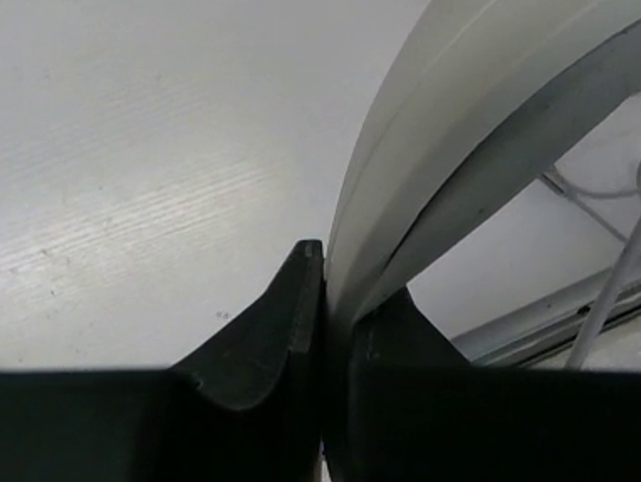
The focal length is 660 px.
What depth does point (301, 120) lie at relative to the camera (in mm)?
493

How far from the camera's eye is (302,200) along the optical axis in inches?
19.49

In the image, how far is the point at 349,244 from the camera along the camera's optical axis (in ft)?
0.333

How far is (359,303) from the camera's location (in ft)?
0.331

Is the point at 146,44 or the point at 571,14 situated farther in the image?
the point at 146,44

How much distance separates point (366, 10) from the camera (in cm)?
49.3

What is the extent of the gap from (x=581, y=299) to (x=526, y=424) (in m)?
0.519

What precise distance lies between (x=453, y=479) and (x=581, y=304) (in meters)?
0.521

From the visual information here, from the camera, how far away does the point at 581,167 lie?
507 mm

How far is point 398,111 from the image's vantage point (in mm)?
96

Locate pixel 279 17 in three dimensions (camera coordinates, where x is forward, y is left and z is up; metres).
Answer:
(0.489, 0.031, 0.168)

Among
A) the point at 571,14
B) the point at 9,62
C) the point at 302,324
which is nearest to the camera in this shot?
the point at 571,14

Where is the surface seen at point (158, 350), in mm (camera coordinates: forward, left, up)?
(493, 115, -78)

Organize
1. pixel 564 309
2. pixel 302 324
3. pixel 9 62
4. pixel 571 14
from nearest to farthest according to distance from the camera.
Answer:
pixel 571 14, pixel 302 324, pixel 9 62, pixel 564 309

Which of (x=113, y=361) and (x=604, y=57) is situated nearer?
(x=604, y=57)

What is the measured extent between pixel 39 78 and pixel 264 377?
467 mm

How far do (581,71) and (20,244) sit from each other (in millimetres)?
470

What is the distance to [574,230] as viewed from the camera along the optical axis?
0.508 meters

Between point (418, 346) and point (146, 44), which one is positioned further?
point (146, 44)

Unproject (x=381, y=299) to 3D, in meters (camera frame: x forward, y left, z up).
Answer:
(0.102, -0.010, -0.009)

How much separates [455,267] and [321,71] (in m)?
0.181

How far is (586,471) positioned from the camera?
3.1 cm

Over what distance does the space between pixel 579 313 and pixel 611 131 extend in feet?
0.483
